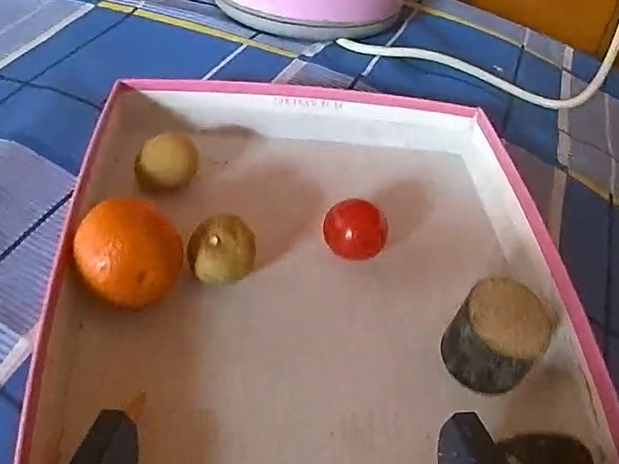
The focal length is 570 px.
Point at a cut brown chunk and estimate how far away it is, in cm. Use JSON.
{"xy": [497, 334], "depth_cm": 18.5}
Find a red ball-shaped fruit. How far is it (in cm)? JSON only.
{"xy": [354, 230], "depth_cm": 22.1}
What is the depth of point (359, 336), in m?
0.210
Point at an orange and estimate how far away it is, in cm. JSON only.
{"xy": [126, 253], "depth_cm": 18.2}
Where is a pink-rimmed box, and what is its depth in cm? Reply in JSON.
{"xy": [533, 216], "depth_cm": 22.9}
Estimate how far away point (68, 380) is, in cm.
17.9
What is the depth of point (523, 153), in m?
0.310
